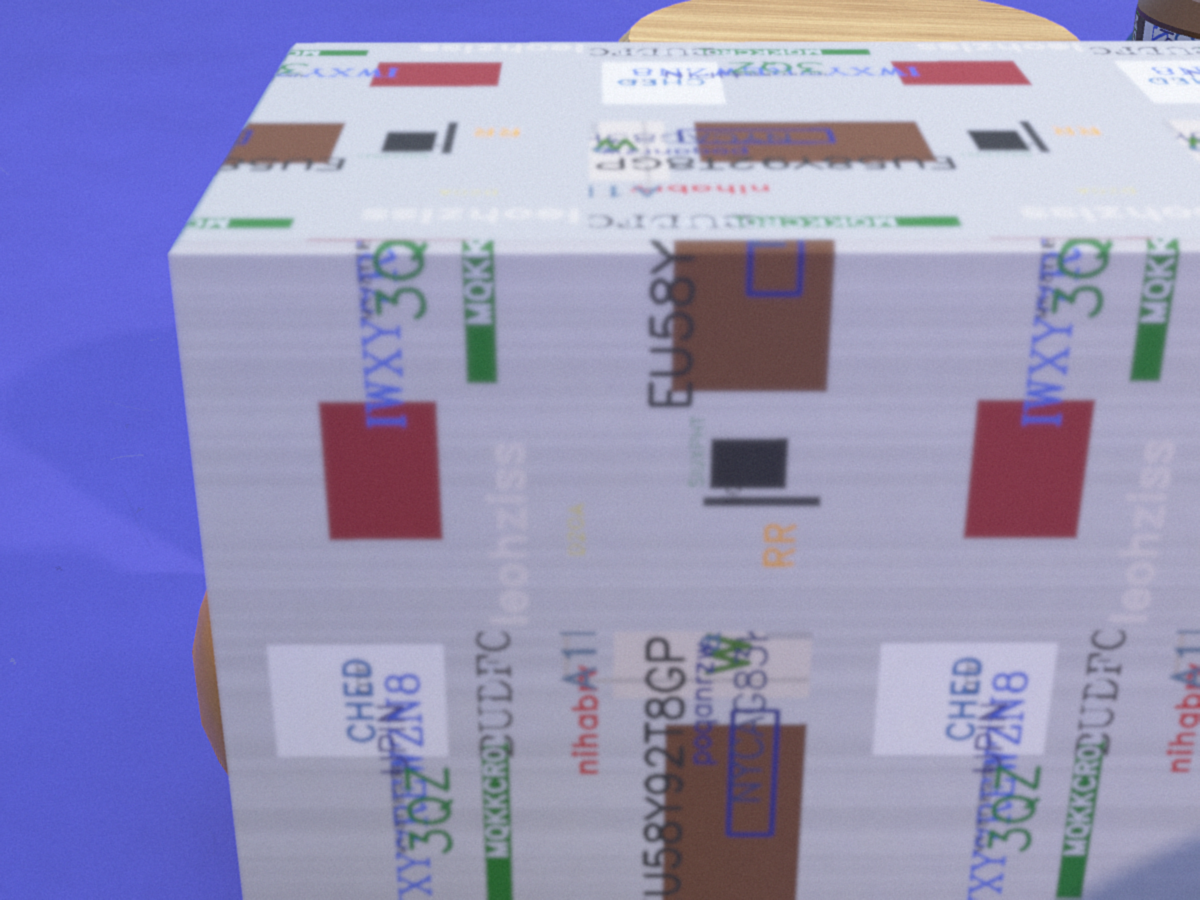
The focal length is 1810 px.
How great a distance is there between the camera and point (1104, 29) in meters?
0.85

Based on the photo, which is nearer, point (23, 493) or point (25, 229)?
point (23, 493)

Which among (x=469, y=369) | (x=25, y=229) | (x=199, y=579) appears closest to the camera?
(x=469, y=369)

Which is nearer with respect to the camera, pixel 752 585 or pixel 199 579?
pixel 752 585

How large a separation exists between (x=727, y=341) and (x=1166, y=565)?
0.140 feet

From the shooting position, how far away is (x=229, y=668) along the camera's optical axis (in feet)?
0.51

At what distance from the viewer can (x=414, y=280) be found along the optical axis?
14.0cm

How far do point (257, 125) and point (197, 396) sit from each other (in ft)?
0.11

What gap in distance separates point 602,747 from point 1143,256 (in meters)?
0.06

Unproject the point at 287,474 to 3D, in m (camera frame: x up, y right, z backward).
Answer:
(-0.002, -0.025, -0.147)

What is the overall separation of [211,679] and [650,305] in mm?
175

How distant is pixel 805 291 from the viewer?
0.14 m

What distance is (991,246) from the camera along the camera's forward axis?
0.14 m

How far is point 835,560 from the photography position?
151 millimetres

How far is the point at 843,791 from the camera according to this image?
0.16 meters

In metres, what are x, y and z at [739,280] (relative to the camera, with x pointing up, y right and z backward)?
(0.013, 0.011, -0.140)

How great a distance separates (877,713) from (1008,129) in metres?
0.05

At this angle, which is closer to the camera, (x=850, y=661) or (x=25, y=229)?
(x=850, y=661)

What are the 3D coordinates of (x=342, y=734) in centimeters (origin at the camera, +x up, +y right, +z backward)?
(-2.5, -2.3, -15.9)

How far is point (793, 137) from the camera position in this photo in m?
0.16

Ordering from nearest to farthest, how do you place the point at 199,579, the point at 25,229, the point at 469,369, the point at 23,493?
the point at 469,369, the point at 199,579, the point at 23,493, the point at 25,229

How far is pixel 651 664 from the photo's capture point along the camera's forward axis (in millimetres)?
156

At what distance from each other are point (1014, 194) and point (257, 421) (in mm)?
64
